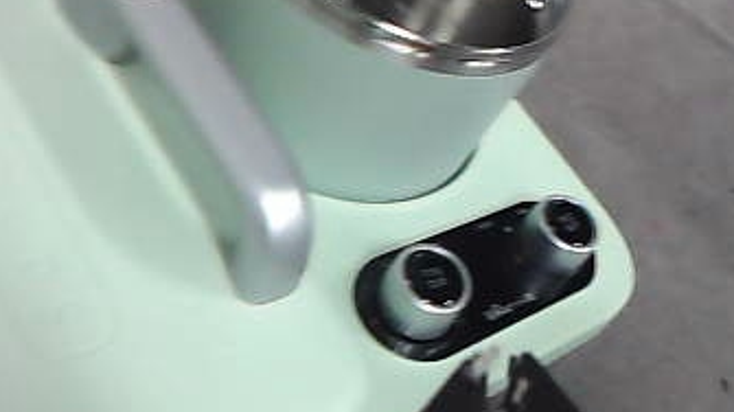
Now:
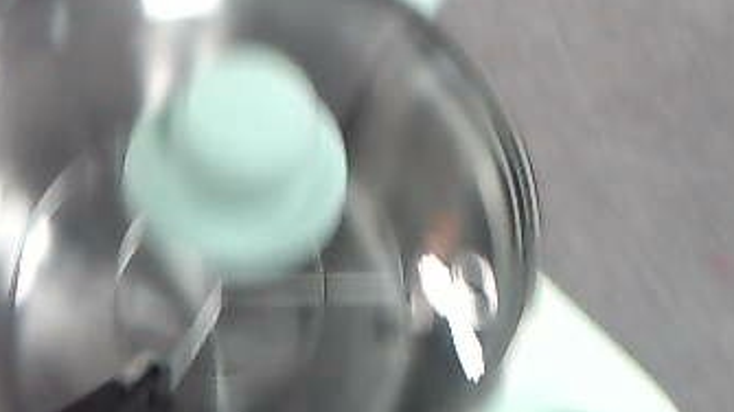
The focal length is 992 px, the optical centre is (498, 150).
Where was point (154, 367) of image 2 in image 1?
on the gripper
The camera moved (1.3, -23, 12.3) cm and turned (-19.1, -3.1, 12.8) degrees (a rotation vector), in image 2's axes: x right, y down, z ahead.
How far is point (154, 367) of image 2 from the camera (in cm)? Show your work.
Match in image 1: it moves with the camera, so can't triangulate
Estimated depth ~ 12.2 cm
